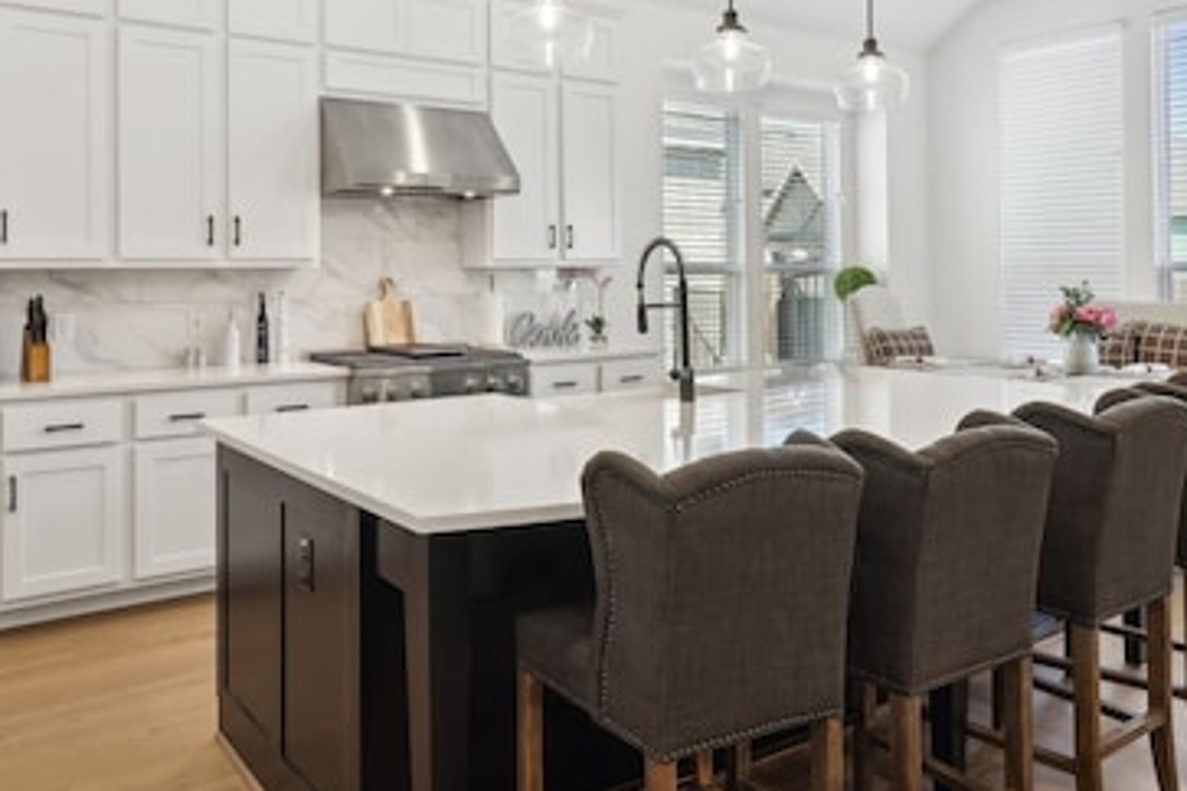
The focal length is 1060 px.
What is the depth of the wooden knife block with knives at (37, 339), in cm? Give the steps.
Edge pixels: (36, 294), (36, 384)
Physical size ~ 35.2 cm
Size in pixels = 384 - 294 = 90 px
Distance from the camera = focal length * physical size / size in pixels = 1060 * 35.2 / 90 = 414.6 cm
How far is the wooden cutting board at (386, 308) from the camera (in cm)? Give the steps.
Edge pixels: (389, 277), (389, 347)
Physical size ~ 34.7 cm
Size in pixels = 347 - 277 = 70 px
Distance from the camera = focal length * physical size / size in pixels = 1060 * 34.7 / 70 = 525.5 cm
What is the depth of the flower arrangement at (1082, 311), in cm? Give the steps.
Edge pixels: (1048, 317), (1117, 317)
Physical size ~ 34.2 cm
Size in pixels = 1117 - 1048 = 69 px
Distance from the camera = focal length * physical size / size in pixels = 1060 * 34.2 / 69 = 525.4 cm
